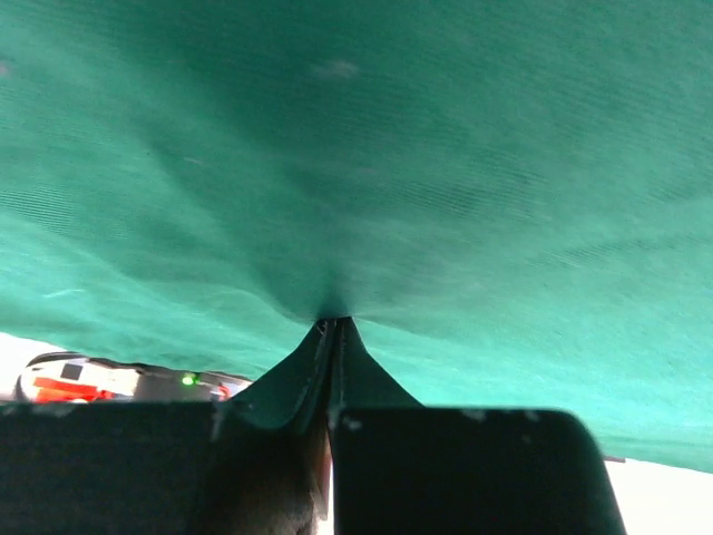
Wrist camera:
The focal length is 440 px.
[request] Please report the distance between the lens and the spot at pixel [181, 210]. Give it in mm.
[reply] 95 mm
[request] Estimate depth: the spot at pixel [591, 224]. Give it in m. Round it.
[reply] 0.08 m
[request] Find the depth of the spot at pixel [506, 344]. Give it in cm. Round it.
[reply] 15 cm
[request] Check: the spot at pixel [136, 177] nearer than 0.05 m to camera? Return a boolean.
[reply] false
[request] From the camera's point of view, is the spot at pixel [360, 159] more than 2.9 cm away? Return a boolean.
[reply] true
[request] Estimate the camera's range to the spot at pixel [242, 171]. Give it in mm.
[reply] 77 mm
